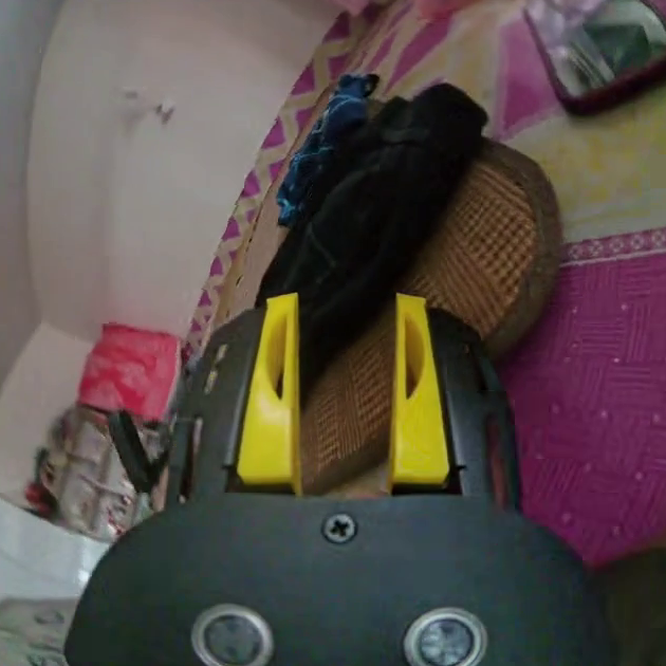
The distance of the surface at 590,232 from the surface at 214,235 is about 2.39 meters.
Of the surface at 124,480 and the surface at 590,232, the more distant from the viewpoint is the surface at 124,480.
Straight-line distance, the surface at 137,244 to the surface at 133,278: 0.38 meters.
Measured from the camera, the closer of the surface at 303,76 and the surface at 137,244 is the surface at 303,76.
The surface at 214,235 appears at a camera distance of 2.14 meters.
The distance from the camera to the surface at 133,278 comes out to 2.31 meters.
